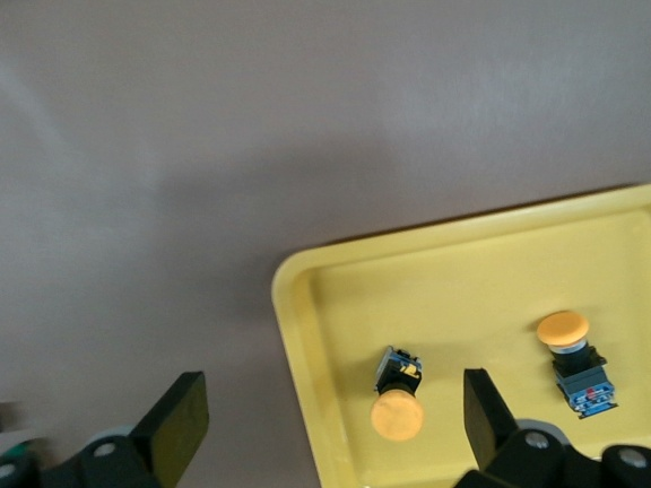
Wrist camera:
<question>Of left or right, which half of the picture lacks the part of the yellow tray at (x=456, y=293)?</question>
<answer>left</answer>
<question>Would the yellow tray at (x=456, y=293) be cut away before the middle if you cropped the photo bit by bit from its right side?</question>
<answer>yes</answer>
